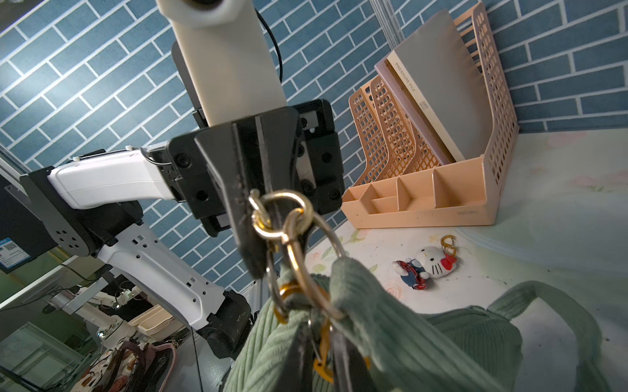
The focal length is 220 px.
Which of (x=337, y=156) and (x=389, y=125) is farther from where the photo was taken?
(x=389, y=125)

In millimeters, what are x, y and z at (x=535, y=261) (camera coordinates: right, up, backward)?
(294, -72, -296)

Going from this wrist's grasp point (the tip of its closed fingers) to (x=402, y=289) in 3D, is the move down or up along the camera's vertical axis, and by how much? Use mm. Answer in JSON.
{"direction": "down", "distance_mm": 91}

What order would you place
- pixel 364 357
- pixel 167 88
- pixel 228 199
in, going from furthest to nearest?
pixel 167 88, pixel 228 199, pixel 364 357

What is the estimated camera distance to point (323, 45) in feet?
2.145

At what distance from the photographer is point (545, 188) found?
0.370 m

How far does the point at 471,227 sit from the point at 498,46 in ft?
1.245

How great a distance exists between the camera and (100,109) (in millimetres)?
552

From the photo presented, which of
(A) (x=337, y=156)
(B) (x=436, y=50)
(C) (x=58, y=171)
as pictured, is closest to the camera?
(A) (x=337, y=156)

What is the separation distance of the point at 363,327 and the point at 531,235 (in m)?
0.388

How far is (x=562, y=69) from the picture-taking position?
1.344 ft

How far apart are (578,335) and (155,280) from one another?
1.763 ft

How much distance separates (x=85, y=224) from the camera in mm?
300

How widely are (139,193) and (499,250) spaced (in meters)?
0.508

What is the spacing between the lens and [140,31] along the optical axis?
536 millimetres

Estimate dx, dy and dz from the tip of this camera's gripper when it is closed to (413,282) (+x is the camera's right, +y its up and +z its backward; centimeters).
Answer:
(15.5, -6.8, -26.0)

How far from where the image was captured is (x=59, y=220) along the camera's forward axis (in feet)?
0.942

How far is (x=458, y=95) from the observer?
419 mm

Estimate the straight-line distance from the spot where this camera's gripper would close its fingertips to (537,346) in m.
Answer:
0.283

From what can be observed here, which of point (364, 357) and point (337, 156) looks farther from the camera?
point (337, 156)

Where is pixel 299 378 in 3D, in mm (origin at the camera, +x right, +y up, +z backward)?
(-5, -46, -61)

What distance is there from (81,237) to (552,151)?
78.5 centimetres

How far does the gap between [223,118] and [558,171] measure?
529 millimetres

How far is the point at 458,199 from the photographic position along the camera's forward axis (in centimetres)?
43.0

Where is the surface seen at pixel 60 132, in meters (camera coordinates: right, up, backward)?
(-0.637, 0.165, -0.545)

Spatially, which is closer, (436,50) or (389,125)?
(436,50)

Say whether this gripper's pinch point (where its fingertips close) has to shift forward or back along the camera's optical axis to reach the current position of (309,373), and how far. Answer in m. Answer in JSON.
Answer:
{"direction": "back", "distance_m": 0.029}
